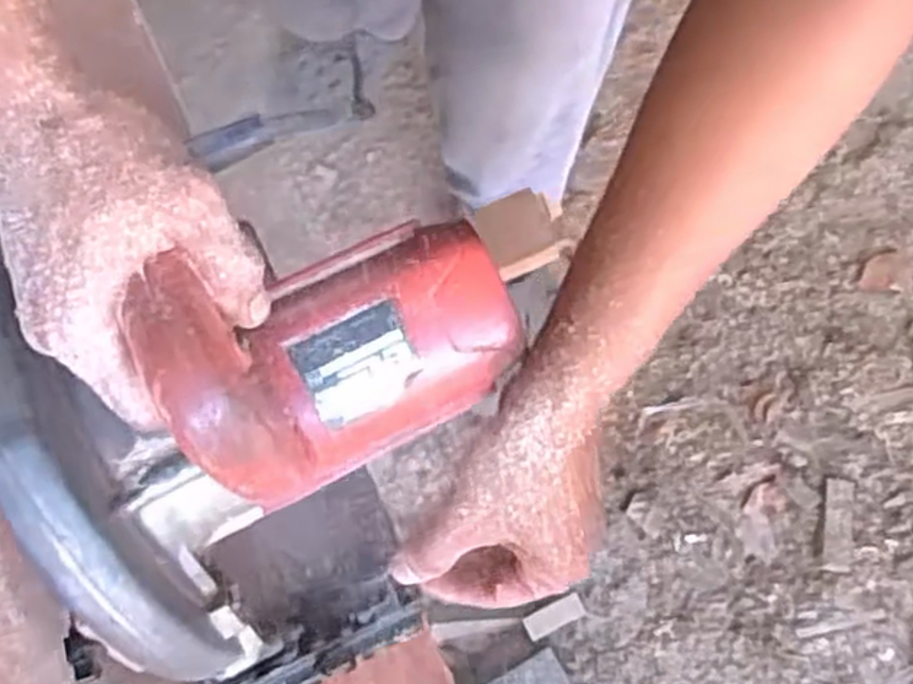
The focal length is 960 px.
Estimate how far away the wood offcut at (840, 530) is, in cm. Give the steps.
Edges: (841, 478), (836, 572)
True span ≈ 11.6 cm
Apparent span = sqrt((841 - 836)^2 + (572 - 478)^2) = 94 px
Distance = focal length * true span / apparent span = 960 * 11.6 / 94 = 118.5 cm
